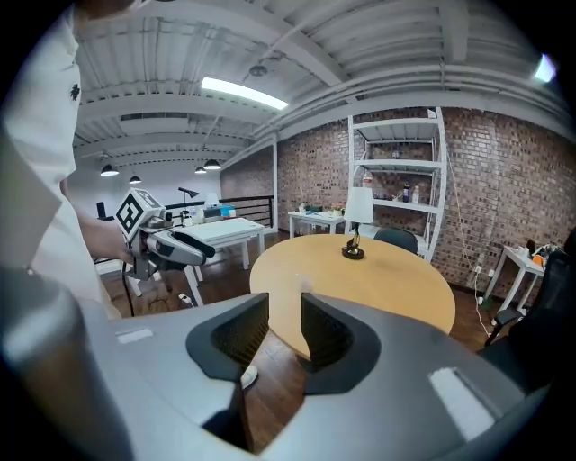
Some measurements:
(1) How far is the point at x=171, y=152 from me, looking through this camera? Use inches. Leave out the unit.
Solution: 153.1
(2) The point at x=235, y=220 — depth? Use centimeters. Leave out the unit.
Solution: 156.5
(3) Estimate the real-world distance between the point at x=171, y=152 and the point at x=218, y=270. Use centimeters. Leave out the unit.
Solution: 536.5
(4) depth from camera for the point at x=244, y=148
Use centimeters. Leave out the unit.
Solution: 423.0
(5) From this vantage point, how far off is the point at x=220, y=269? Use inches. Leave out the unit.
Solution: 75.3
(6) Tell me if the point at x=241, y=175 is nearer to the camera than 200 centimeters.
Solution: No.
